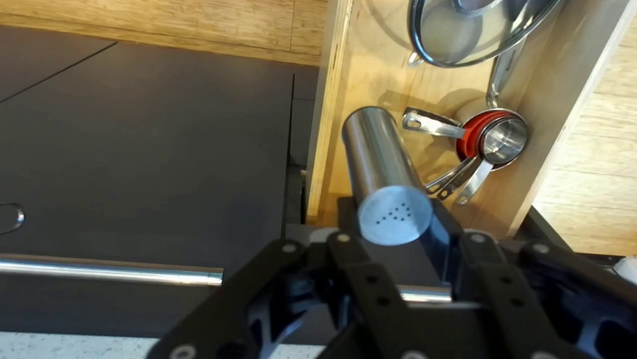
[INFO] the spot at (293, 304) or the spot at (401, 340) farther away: the spot at (293, 304)
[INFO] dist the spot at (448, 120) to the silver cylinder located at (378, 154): 28.3 centimetres
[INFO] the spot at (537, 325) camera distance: 7.8 centimetres
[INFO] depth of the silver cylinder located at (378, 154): 17.1 centimetres
